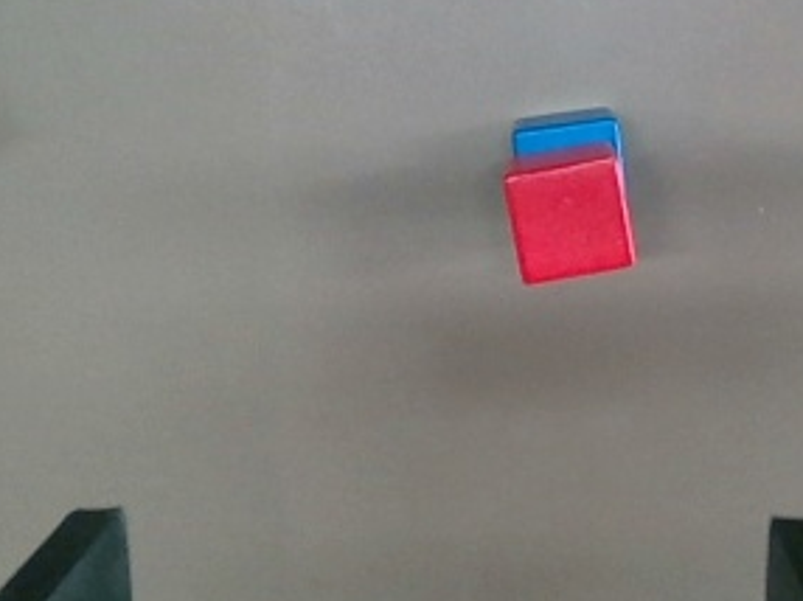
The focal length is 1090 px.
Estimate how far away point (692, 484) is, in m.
0.580
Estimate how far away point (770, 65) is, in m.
0.547
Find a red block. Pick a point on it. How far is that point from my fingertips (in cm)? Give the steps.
Where the fingertips would meet: pixel (458, 540), depth ≈ 16.4 cm
Red block: pixel (568, 197), depth ≈ 46.0 cm
Ahead = object depth - fingertip depth = 46.0 - 16.4 = 29.6 cm
Right of the fingertips ≈ 2.7 cm
Down from the fingertips ≈ -3.7 cm
Distance = √(ahead² + right² + down²) = √(29.6² + 2.7² + (-3.7)²) = 30.0 cm
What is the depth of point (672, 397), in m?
0.573
